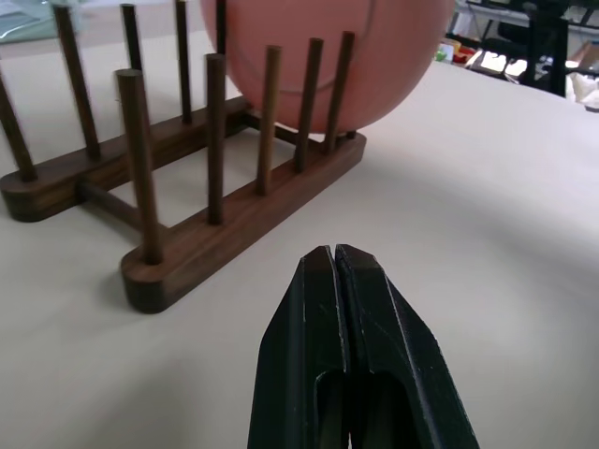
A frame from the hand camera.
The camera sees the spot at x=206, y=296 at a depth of 17.2 centimetres.
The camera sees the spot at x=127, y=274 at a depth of 15.2 centimetres.
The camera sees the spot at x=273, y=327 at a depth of 6.8 centimetres.
